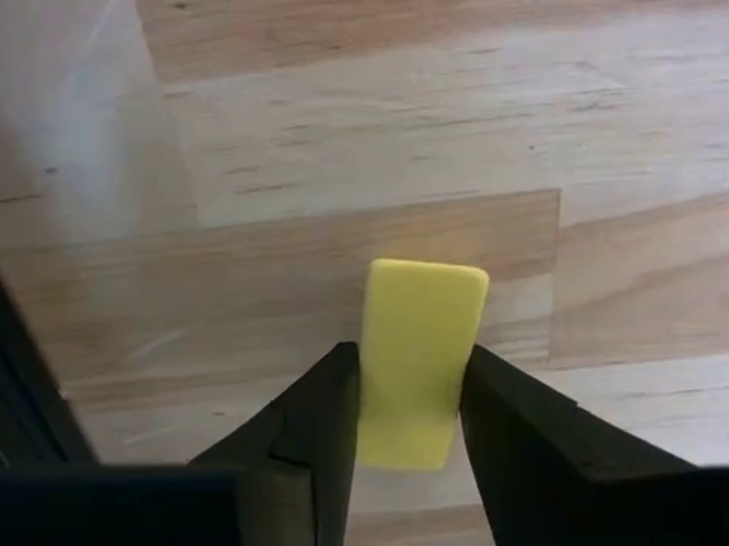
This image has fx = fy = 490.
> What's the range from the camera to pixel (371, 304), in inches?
3.6 inches.
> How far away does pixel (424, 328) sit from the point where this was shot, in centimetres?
9.3 centimetres.
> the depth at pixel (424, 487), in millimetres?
138 millimetres.
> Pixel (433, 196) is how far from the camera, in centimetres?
9.2 centimetres.
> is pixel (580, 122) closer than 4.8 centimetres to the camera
Nope.
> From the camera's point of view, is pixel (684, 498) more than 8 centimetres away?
Nope.
